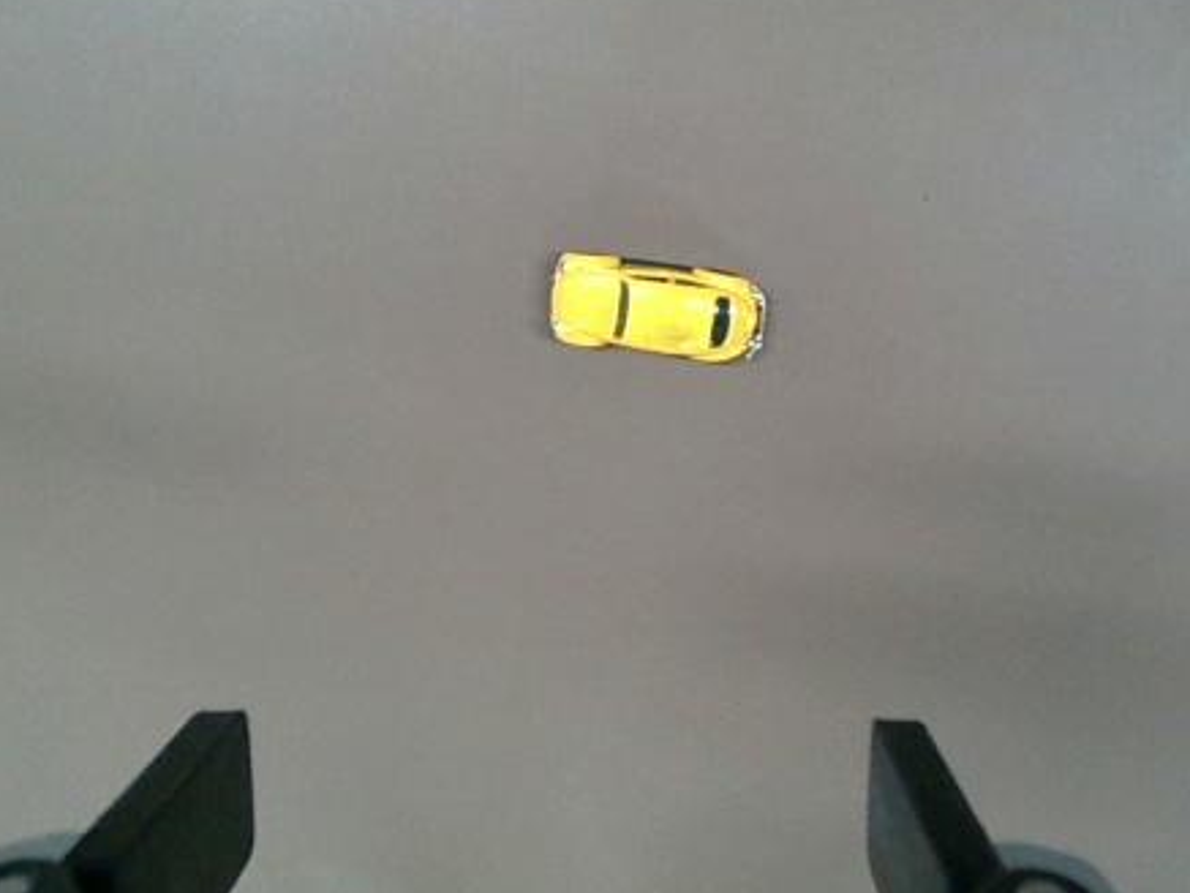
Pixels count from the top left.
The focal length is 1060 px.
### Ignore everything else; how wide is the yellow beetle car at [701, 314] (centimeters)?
Something like 4.4 centimetres.

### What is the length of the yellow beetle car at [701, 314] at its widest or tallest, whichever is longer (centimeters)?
Roughly 10.9 centimetres at its longest.

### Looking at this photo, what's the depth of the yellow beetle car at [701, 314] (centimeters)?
Approximately 52.5 centimetres.

